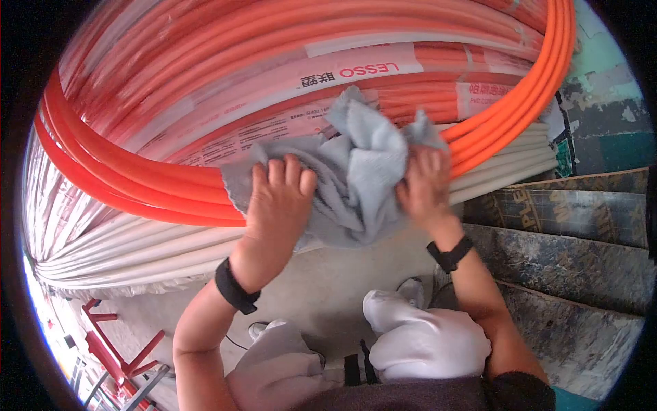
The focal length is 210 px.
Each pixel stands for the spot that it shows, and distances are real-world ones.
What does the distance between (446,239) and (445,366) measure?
0.649 ft

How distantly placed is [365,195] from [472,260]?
0.651ft

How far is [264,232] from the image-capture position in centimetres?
21.4

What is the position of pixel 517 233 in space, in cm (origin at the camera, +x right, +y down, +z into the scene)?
(36.4, 4.3, 32.6)

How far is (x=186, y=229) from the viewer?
30.1 cm

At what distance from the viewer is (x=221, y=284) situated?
0.192 metres

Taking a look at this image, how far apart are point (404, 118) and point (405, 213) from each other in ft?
0.523

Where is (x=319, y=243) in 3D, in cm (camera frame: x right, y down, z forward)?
(-3.8, 5.0, 33.5)

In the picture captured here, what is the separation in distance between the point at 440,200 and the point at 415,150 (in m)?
0.084

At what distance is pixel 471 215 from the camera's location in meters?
0.505

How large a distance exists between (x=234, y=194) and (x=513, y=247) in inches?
20.53

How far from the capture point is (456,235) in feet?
0.983

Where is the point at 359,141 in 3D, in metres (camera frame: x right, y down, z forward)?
(0.023, -0.098, 0.279)

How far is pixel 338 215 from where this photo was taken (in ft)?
0.925

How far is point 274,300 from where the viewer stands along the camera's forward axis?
506 millimetres

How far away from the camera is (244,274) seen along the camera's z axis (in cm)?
19.8

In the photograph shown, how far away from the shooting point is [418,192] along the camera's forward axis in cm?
28.5

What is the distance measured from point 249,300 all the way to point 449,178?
1.094 feet
